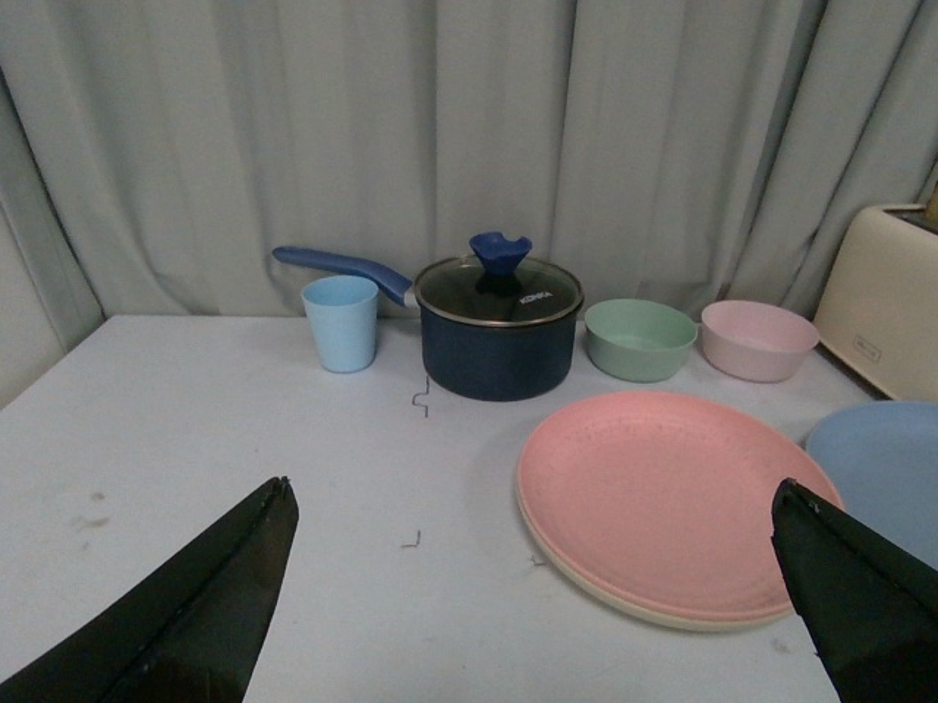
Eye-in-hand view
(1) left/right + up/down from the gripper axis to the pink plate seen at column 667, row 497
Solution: 6 inches right; 10 inches down.
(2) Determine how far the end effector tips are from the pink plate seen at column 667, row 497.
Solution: Around 15 inches.
